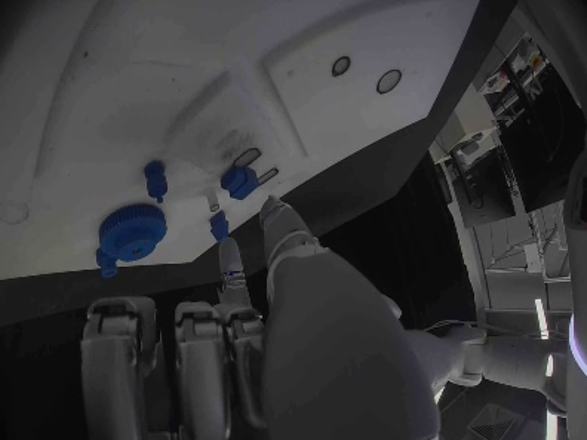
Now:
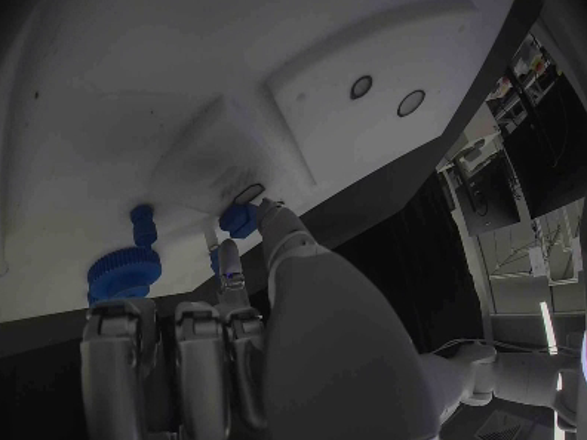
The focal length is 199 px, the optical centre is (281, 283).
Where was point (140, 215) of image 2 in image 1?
[152, 170]
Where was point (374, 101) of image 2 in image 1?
[354, 79]
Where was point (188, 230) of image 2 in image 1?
[194, 188]
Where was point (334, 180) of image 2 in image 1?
[324, 152]
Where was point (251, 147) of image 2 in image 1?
[249, 114]
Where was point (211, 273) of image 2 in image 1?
[212, 241]
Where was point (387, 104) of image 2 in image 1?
[367, 81]
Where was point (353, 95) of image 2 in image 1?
[334, 73]
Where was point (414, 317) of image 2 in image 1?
[409, 305]
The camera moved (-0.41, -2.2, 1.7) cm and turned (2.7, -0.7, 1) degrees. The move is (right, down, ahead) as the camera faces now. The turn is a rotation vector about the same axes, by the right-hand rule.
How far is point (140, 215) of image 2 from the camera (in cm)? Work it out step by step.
Same point in image 1: (152, 170)
Lens distortion: too large to triangulate
Depth ≈ 9.3 cm
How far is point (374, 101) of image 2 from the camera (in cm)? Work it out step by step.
Same point in image 1: (354, 79)
Lens distortion: too large to triangulate
Depth ≈ 8.7 cm
